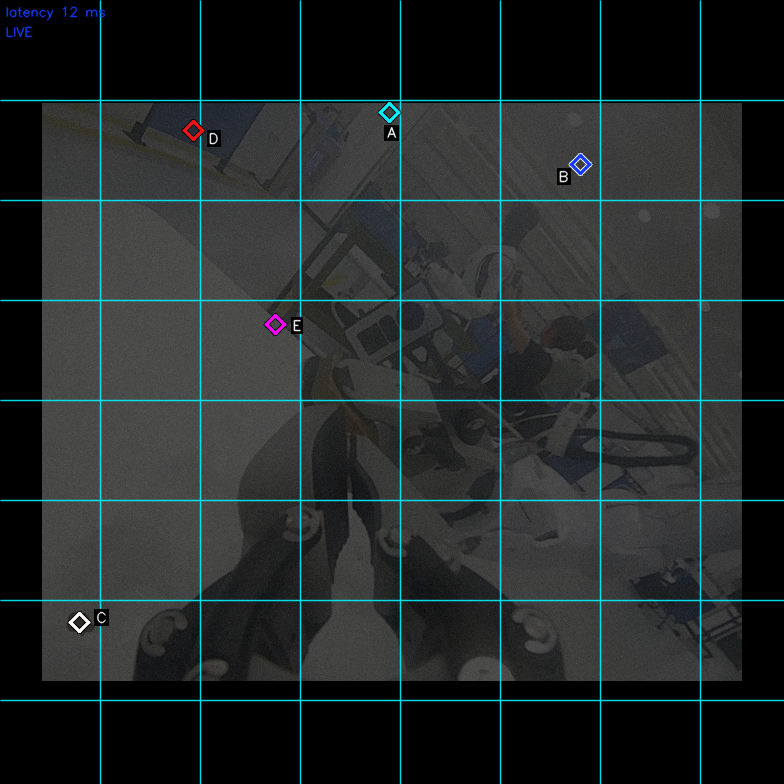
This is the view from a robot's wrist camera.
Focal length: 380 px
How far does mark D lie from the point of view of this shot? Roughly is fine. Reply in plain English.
About 3.2 meters from the camera.
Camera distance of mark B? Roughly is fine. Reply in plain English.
The camera is 4.7 meters from mark B.
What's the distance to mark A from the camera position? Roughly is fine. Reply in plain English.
It's about 4.3 meters away.
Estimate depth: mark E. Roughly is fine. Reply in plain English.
About 0.7 meters from the camera.
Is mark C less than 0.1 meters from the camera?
No
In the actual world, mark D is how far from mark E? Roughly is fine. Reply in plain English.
3.7 meters
